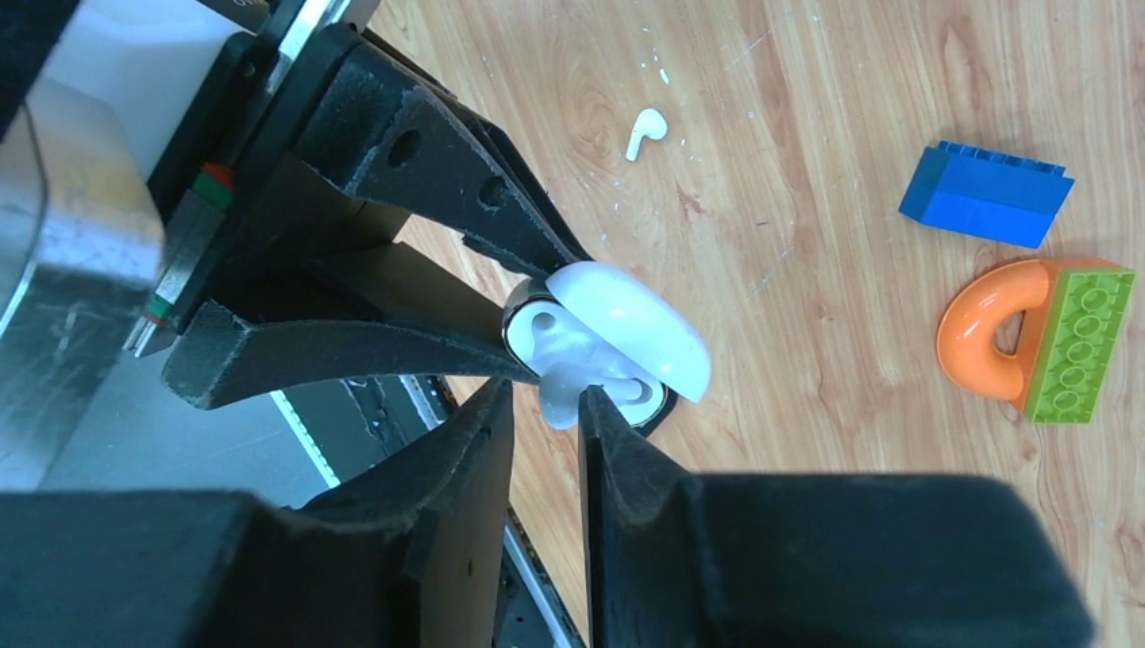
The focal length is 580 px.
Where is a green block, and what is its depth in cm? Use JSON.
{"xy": [1091, 296], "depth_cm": 32.3}
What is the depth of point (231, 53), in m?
0.09
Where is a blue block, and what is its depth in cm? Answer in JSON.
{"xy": [987, 195], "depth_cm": 30.3}
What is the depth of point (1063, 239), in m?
0.34
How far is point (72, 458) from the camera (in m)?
0.50
